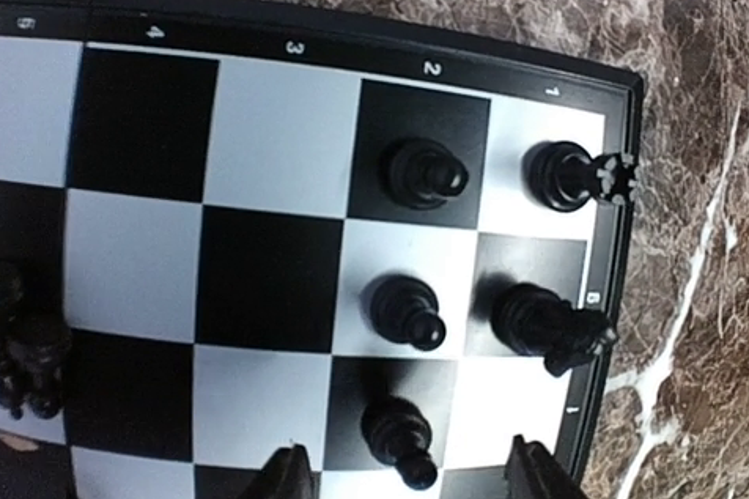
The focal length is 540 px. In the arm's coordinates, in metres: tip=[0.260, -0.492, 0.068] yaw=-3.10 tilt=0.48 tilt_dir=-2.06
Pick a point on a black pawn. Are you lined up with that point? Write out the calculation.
Black pawn: at (395, 425)
Spot straight below the gripper: (380, 415)
Offset right in the image ≈ 0.003 m
Offset up in the image ≈ -0.002 m
Image right, in the arm's axes = (cos(yaw), sin(yaw)) = (cos(-3.10), sin(-3.10)) = (-0.999, -0.042)
Image up, in the arm's axes = (-sin(yaw), cos(yaw)) = (0.042, -0.999)
Move = offset right × image right + offset up × image up = 0.003 × (-0.999, -0.042) + (-0.002) × (0.042, -0.999) = (-0.003, 0.002) m
New position = tip + move = (0.260, -0.492) + (-0.003, 0.002) = (0.257, -0.490) m
Length of the move = √((-0.003)² + 0.002²) = 0.004 m
Lined up (within 0.02 m)? 0.004 < 0.02, so yes
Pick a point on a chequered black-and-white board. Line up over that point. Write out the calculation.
Chequered black-and-white board: at (184, 200)
Spot straight below the gripper: (380, 415)
Offset right in the image ≈ -0.042 m
Offset up in the image ≈ 0.051 m
Image right, in the arm's axes = (cos(yaw), sin(yaw)) = (cos(-3.10), sin(-3.10)) = (-0.999, -0.042)
Image up, in the arm's axes = (-sin(yaw), cos(yaw)) = (0.042, -0.999)
Move = offset right × image right + offset up × image up = -0.042 × (-0.999, -0.042) + 0.051 × (0.042, -0.999) = (0.044, -0.049) m
New position = tip + move = (0.260, -0.492) + (0.044, -0.049) = (0.304, -0.541) m
Length of the move = √(0.044² + (-0.049)²) = 0.066 m
Lined up before moving (within 0.02 m)? 0.066 ≥ 0.02, so no
